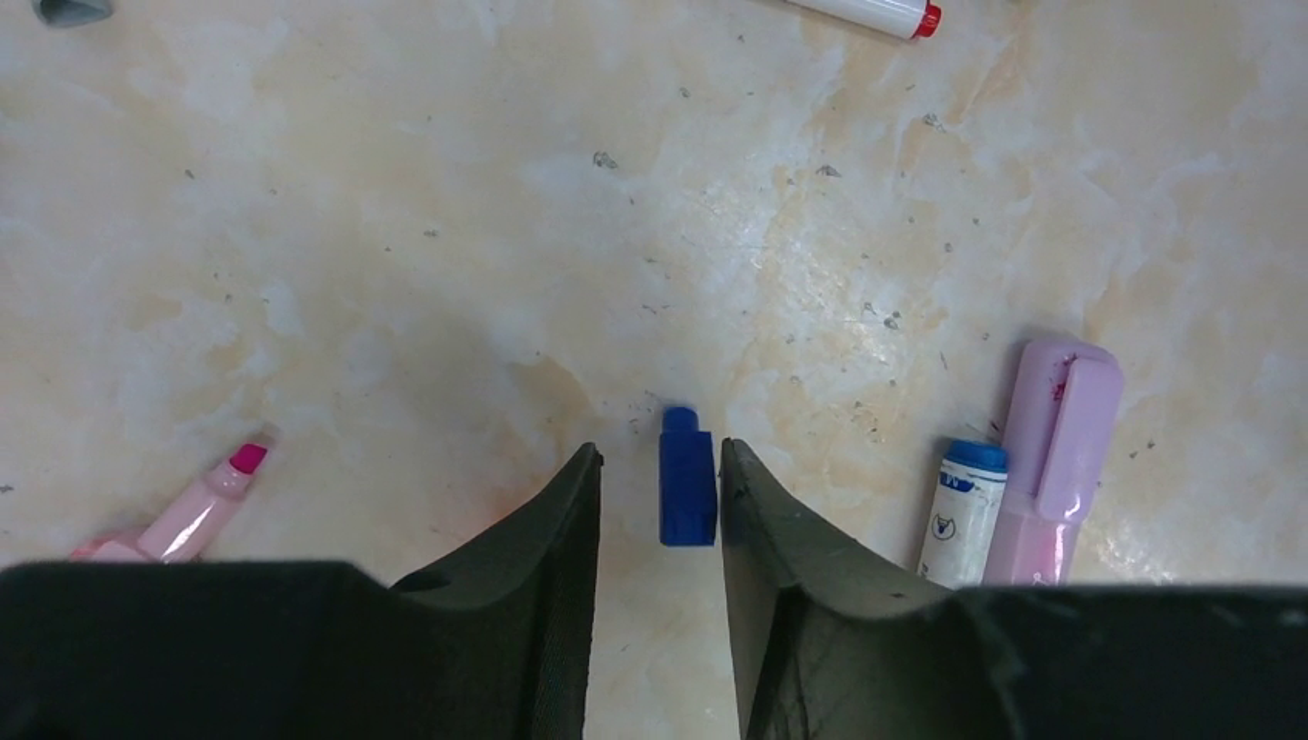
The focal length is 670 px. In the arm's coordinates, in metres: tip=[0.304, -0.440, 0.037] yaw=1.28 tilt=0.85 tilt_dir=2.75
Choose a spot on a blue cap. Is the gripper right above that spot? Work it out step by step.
Blue cap: at (688, 486)
Spot straight below the gripper: (659, 449)
Gap right in the picture ≈ 0.006 m
Gap up in the picture ≈ -0.007 m
Picture right, in the arm's axes = (cos(yaw), sin(yaw)) = (cos(1.28), sin(1.28)) = (0.287, 0.958)
Picture up, in the arm's axes = (-sin(yaw), cos(yaw)) = (-0.958, 0.287)
Move = gap right × picture right + gap up × picture up = 0.006 × (0.287, 0.958) + (-0.007) × (-0.958, 0.287) = (0.008, 0.004) m
New position = tip + move = (0.304, -0.440) + (0.008, 0.004) = (0.312, -0.436) m
Distance to move = √(0.008² + 0.004²) = 0.009 m
Lined up (within 0.02 m)? 0.009 < 0.02, so yes
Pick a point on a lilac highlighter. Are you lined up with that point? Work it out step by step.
Lilac highlighter: at (1069, 373)
Spot straight below the gripper: (659, 449)
Gap right in the picture ≈ 0.100 m
Gap up in the picture ≈ 0.018 m
Picture right, in the arm's axes = (cos(yaw), sin(yaw)) = (cos(1.28), sin(1.28)) = (0.287, 0.958)
Picture up, in the arm's axes = (-sin(yaw), cos(yaw)) = (-0.958, 0.287)
Move = gap right × picture right + gap up × picture up = 0.100 × (0.287, 0.958) + 0.018 × (-0.958, 0.287) = (0.011, 0.101) m
New position = tip + move = (0.304, -0.440) + (0.011, 0.101) = (0.315, -0.339) m
Distance to move = √(0.011² + 0.101²) = 0.102 m
Lined up (within 0.02 m)? 0.102 ≥ 0.02, so no
